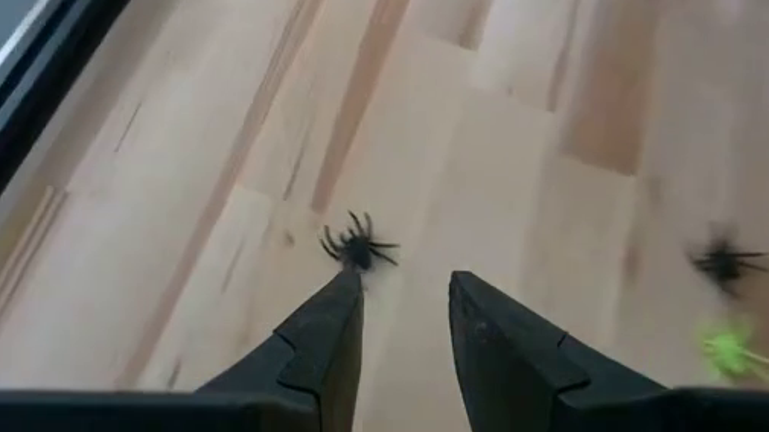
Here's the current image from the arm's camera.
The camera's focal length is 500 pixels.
Q1. In the camera view, which way is the small black spider at column 354, row 253 from the tiny yellow-green plastic spider at column 736, row 361: left or right?
A1. left

Q2. Looking at this image, if the gripper moves 5 centimetres forward, will the fingertips travel beyond the small black spider at column 354, row 253? (Y/N)
A2. N

